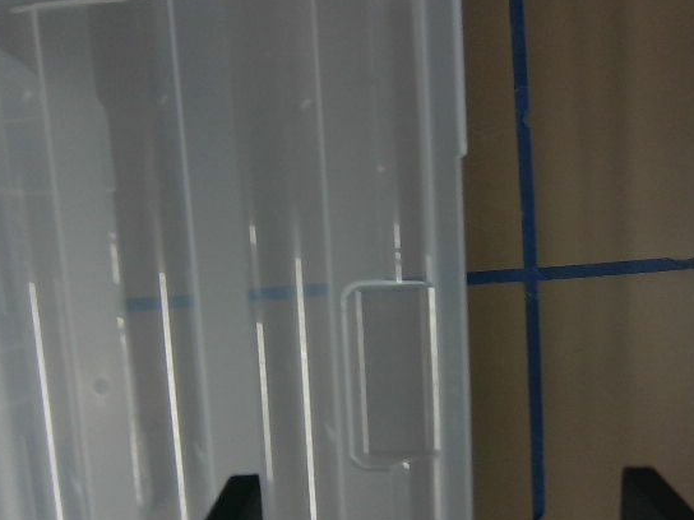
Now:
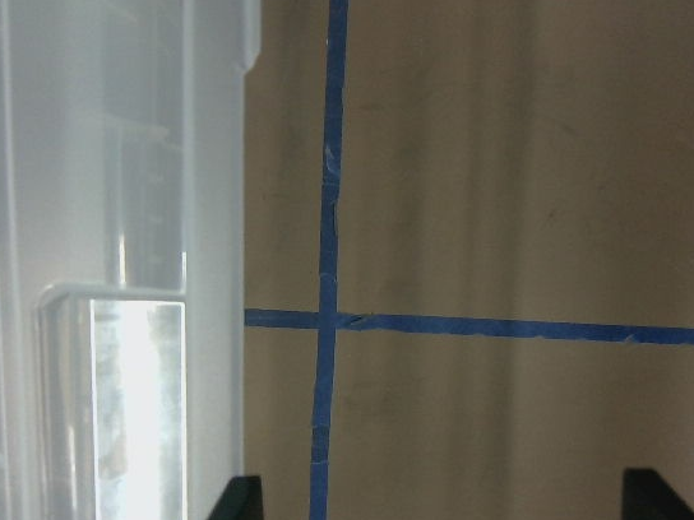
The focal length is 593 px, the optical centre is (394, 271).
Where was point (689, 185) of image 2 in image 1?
[475, 160]
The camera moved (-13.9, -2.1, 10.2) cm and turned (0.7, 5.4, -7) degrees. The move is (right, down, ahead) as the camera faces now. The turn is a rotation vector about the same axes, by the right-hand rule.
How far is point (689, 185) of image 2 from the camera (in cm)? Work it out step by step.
Match in image 1: (475, 160)
Lens distortion: small
With the camera's turn undone = (475, 160) rotated by (-0.7, -5.4, 7) degrees = (431, 176)
Shift in x = 431 - 689 = -258 px
Pixels from centre = 431 - 394 = 37 px
Depth = (focal length * move right - pixels from centre * move ahead) / shift = (593 * (-13.9) - 37 * 10.2) / (-258) = (-8242.7 - 377.4) / (-258) = -8620.1 / (-258) = 33.4 cm
